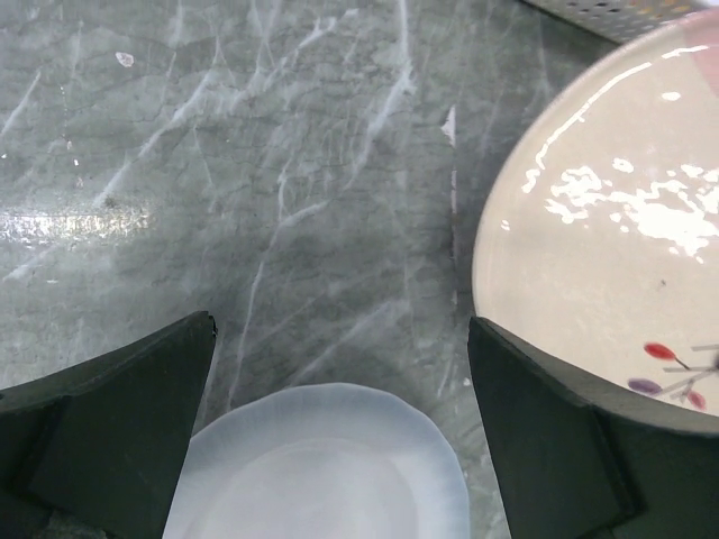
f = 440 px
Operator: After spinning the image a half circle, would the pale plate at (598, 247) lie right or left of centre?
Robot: left
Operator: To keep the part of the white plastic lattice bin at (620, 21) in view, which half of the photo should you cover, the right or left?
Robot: left
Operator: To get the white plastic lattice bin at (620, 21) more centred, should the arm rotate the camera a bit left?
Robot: no
